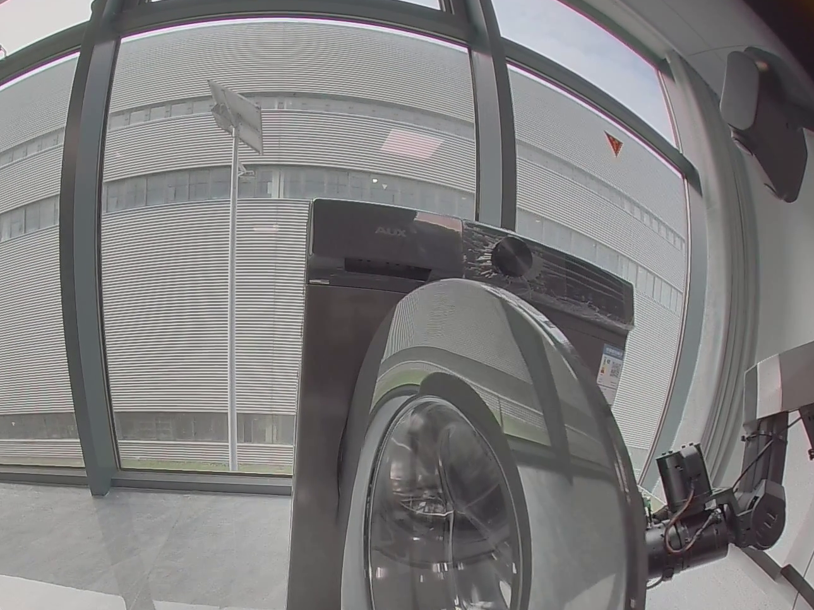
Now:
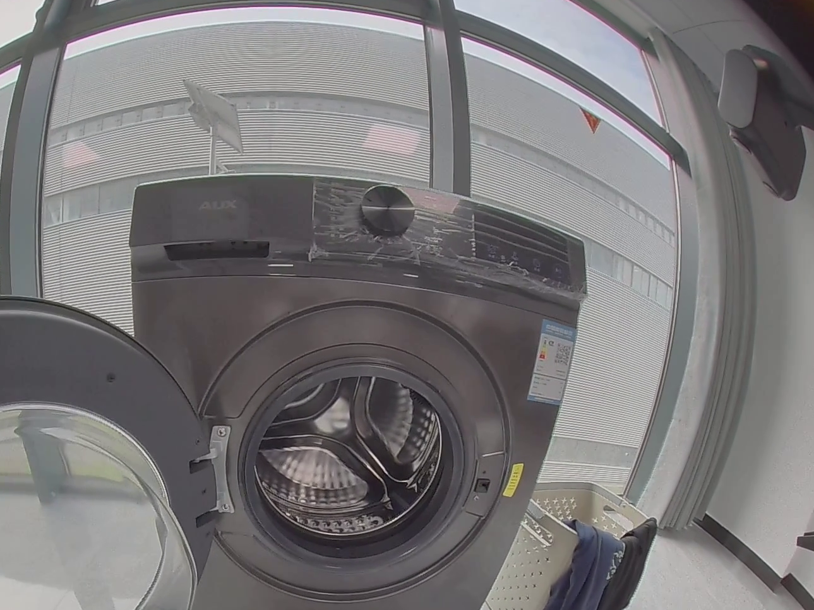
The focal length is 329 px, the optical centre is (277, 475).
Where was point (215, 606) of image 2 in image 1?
[327, 582]
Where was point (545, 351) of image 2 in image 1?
[604, 367]
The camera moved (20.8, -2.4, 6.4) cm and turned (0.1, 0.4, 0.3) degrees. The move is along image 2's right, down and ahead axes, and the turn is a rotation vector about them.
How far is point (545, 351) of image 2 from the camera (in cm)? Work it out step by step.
In image 1: (604, 367)
Lens distortion: too large to triangulate
Depth by eye ≈ 34.0 cm
